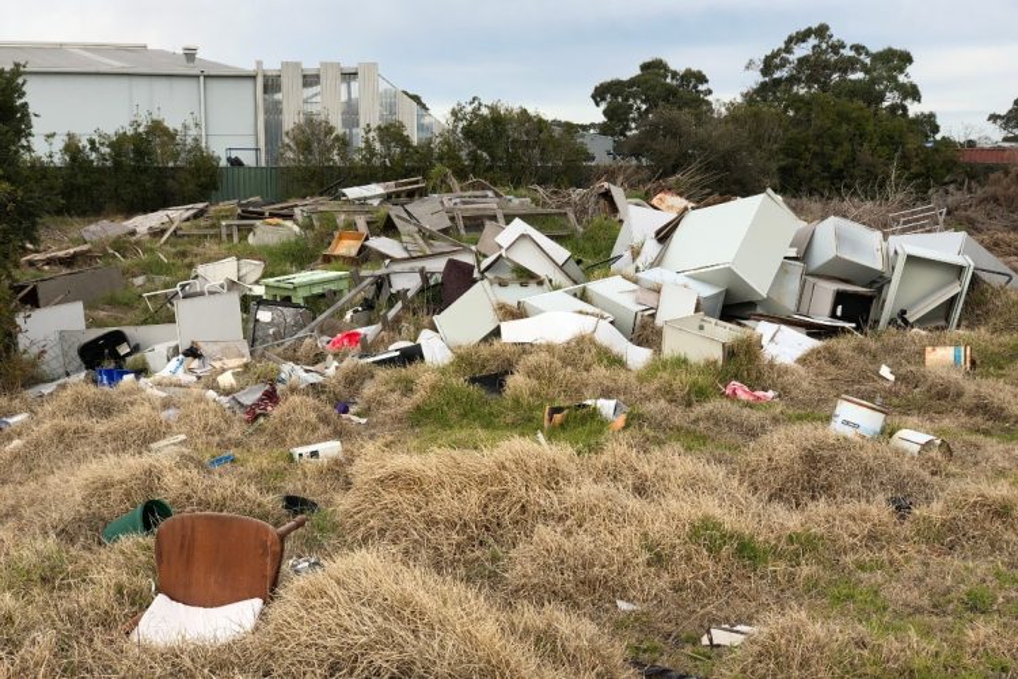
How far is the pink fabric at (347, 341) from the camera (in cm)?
929.7
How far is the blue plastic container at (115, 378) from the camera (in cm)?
878.1
